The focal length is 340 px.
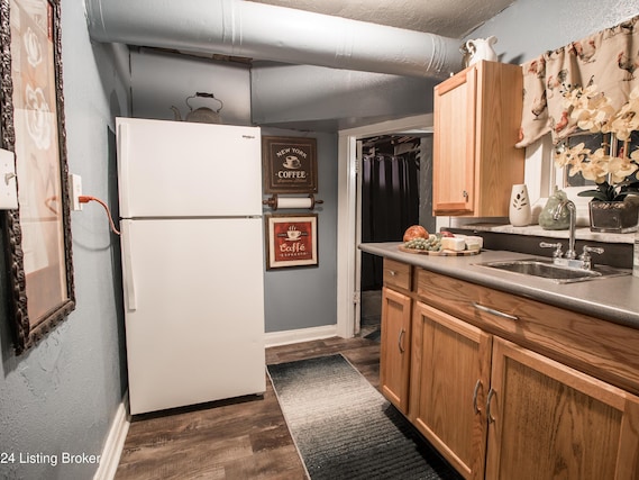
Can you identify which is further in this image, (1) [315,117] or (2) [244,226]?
(1) [315,117]

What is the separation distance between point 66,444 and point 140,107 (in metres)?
2.19

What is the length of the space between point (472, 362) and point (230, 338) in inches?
55.0

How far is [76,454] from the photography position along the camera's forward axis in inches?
47.3

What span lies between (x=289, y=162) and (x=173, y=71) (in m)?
1.07

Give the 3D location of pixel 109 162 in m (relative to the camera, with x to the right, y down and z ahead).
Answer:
(-1.14, -0.42, 1.89)

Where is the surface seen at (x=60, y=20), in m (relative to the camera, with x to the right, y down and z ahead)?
(-0.86, -0.73, 1.16)

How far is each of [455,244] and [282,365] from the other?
167 centimetres

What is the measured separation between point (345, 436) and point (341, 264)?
1541 mm

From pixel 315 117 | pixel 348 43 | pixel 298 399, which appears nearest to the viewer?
pixel 348 43

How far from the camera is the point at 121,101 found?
7.24 ft

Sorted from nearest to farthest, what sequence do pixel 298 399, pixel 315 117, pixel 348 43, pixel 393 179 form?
1. pixel 348 43
2. pixel 298 399
3. pixel 315 117
4. pixel 393 179

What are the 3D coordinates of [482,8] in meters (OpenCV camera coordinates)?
(0.99, -1.41, 2.00)

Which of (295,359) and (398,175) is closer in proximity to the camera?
(295,359)

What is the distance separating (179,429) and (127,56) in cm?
244

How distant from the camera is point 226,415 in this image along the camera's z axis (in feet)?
6.61

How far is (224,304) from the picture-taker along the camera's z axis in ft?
6.73

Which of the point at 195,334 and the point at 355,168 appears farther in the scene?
the point at 355,168

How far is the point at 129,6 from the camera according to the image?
5.08 ft

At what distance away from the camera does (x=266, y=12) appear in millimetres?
1680

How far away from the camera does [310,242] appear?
3.02 metres

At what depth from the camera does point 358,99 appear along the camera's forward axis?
2569 millimetres

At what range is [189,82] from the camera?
2.61 metres
